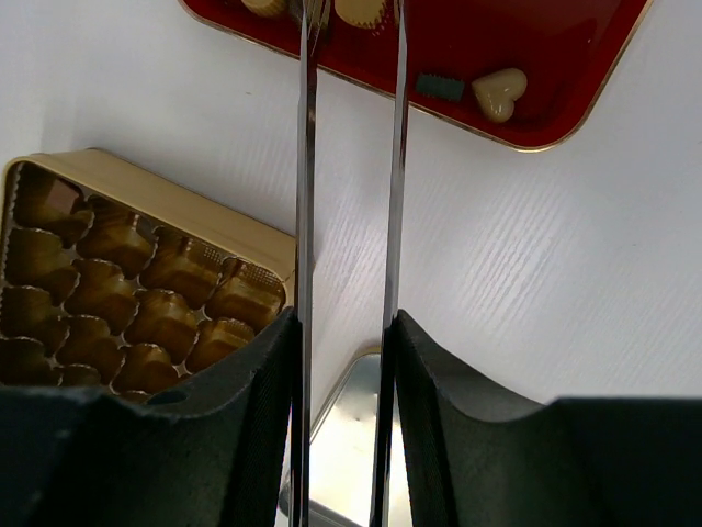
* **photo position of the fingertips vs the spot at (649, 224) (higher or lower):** lower
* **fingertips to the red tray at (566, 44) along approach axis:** 15.3 cm
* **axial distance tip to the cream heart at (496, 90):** 13.7 cm
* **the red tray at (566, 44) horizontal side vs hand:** right
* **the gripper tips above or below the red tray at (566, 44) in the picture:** below
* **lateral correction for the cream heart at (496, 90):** right
